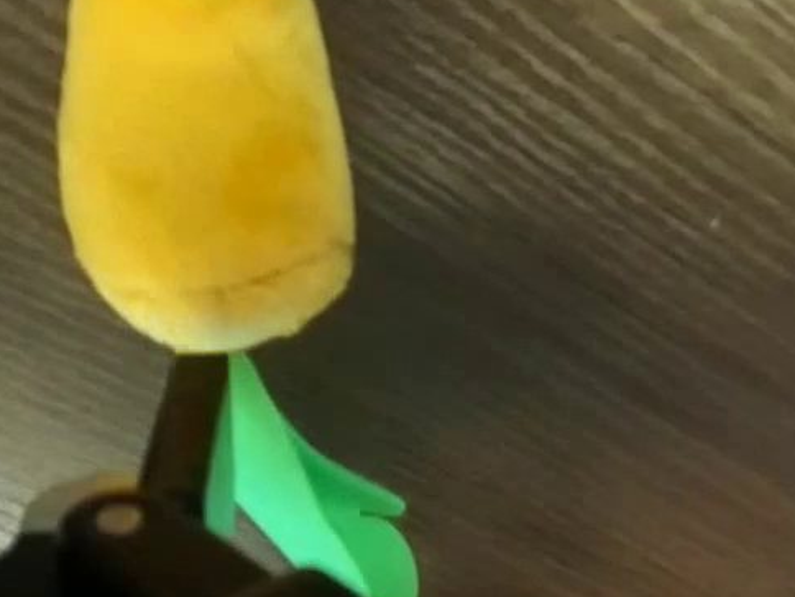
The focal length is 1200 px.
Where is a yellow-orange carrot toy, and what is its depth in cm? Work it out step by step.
Pixel: (202, 111)
Endpoints: (58, 172), (343, 129)
Apparent size = sqrt((343 - 58)^2 + (172 - 129)^2) = 288 px
Physical size ≈ 3.9 cm
Distance = focal length * physical size / apparent size = 1200 * 3.9 / 288 = 16.2 cm
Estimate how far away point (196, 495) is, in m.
0.123
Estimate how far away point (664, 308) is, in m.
0.207
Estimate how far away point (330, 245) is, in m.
0.164
